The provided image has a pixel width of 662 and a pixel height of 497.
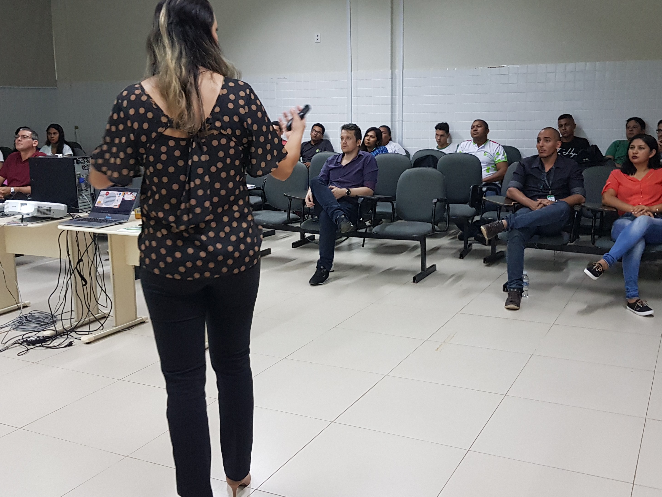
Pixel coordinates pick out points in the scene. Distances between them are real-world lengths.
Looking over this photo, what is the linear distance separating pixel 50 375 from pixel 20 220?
1.14m

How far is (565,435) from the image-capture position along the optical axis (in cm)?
266

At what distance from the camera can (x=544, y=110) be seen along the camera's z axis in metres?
7.50

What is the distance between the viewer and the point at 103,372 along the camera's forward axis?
11.4 ft

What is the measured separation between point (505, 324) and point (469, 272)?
53.6 inches

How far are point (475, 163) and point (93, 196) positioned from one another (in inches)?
131

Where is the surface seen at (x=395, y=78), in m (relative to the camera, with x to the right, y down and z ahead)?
(0.81, -2.13, 8.31)

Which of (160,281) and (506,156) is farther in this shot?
(506,156)

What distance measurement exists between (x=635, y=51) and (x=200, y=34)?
651 cm

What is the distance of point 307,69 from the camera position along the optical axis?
8881 mm

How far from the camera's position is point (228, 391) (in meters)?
2.08

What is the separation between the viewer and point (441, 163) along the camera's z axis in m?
6.13

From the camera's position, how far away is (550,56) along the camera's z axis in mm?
7375

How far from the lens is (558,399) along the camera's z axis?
3.00m

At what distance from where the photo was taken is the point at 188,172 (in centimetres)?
178

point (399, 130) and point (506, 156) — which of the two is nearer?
point (506, 156)

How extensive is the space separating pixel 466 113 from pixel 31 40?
6.99m

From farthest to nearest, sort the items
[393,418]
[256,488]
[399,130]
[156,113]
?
[399,130] → [393,418] → [256,488] → [156,113]

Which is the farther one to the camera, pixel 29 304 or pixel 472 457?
pixel 29 304

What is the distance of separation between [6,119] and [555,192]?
28.1 ft

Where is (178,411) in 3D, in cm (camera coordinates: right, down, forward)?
(-43, 47, 193)

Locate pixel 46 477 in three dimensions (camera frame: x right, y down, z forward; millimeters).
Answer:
(-1033, 831, 2472)

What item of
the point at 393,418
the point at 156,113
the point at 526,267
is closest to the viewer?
the point at 156,113
